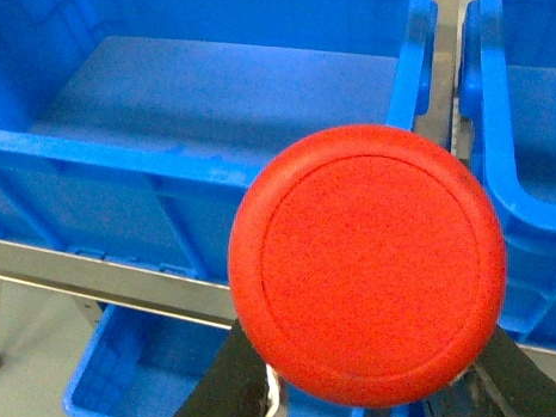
The range from the camera to the red button is 0.060 metres.
The red button is roughly 0.036 metres across.
